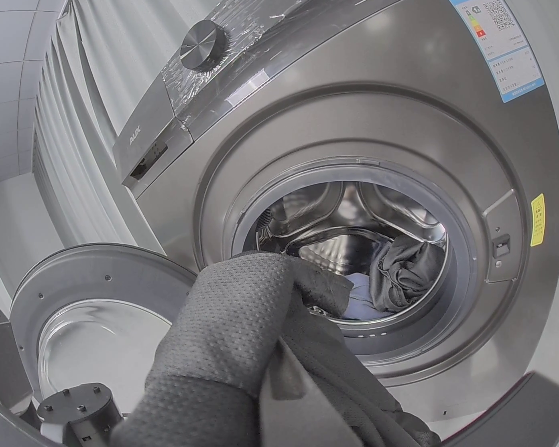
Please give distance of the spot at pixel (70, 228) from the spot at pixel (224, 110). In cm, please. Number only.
247.6

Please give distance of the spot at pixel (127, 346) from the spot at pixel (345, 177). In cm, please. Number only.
38.8

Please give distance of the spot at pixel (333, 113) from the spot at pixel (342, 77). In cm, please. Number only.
3.4

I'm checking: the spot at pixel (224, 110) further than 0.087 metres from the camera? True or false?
true

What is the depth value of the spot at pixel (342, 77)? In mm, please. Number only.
159

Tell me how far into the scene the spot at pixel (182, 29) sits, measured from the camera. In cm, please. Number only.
62.5

